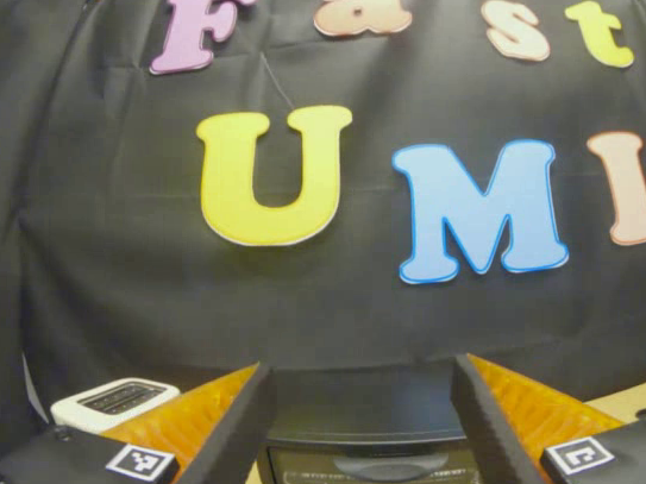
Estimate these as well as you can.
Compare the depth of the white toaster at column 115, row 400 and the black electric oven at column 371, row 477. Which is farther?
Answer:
Looks like the white toaster.
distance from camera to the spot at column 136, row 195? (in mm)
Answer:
I'd estimate 791 mm.
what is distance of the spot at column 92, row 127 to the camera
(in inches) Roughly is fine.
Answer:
The depth is 33 in.
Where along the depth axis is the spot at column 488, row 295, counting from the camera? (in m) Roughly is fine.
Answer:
Around 0.71 m.
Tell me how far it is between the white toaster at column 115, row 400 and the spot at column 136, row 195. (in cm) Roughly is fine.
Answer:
I'd say 51 cm.
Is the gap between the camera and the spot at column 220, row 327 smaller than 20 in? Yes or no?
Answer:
No
